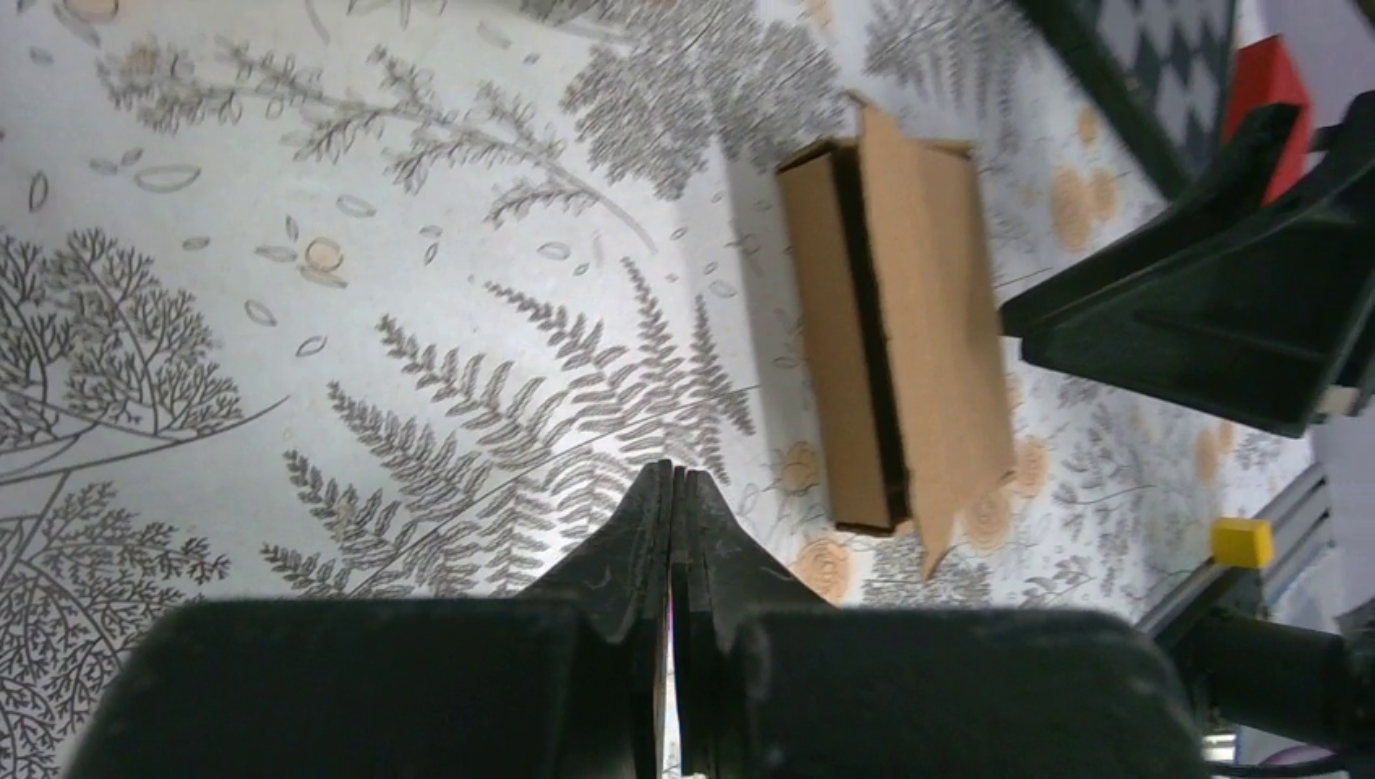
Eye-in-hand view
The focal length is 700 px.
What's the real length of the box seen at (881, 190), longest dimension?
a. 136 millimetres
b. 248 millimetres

a.

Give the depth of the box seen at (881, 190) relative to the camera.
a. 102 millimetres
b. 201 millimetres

b.

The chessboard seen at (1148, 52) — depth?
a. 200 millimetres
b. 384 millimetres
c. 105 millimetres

b.

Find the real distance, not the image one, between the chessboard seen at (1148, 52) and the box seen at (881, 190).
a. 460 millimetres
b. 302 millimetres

b.

